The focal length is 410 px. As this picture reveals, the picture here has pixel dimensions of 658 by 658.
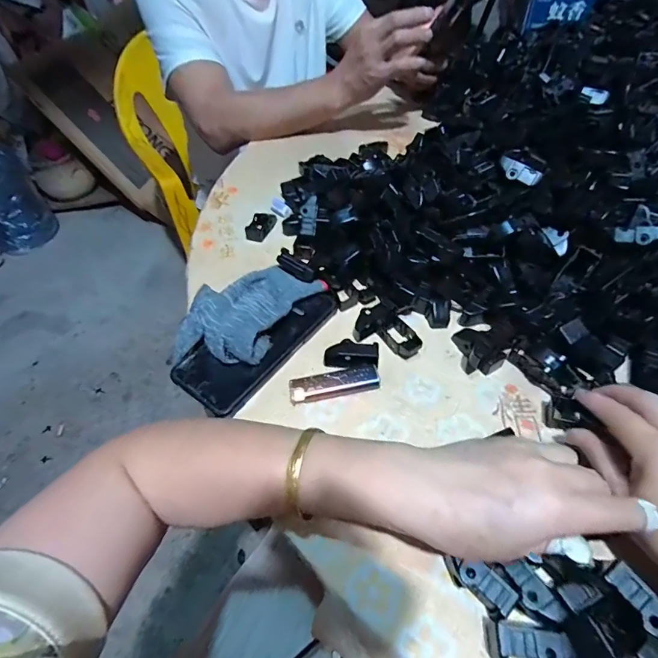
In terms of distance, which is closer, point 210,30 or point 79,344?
point 210,30

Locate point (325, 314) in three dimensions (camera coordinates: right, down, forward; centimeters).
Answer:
(-0.4, -1.5, 41.2)

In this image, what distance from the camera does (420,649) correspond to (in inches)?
9.74

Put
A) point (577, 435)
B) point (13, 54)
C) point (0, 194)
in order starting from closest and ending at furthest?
point (577, 435) < point (0, 194) < point (13, 54)

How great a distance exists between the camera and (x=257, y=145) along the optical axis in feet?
2.181

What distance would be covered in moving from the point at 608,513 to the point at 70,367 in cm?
158.7

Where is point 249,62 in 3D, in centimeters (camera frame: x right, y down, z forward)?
(-16.4, -54.8, 83.6)

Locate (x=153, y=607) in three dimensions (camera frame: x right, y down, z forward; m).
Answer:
(-0.404, 0.642, 0.936)

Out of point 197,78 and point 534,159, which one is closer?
point 534,159

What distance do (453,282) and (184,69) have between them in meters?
0.623

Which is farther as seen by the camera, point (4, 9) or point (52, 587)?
point (4, 9)

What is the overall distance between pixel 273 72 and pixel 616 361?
87.7 cm

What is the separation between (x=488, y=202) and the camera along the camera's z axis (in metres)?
0.399

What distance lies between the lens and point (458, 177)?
0.415 metres

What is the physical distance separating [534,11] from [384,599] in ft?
3.190

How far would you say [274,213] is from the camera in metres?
0.540

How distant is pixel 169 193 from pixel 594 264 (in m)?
1.005

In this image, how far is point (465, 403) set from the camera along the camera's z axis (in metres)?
0.351

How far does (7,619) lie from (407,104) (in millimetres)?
825

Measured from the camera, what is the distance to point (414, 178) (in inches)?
16.58

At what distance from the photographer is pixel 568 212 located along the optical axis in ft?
1.279

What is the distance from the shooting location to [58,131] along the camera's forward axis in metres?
1.989

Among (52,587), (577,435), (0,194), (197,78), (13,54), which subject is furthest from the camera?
(13,54)
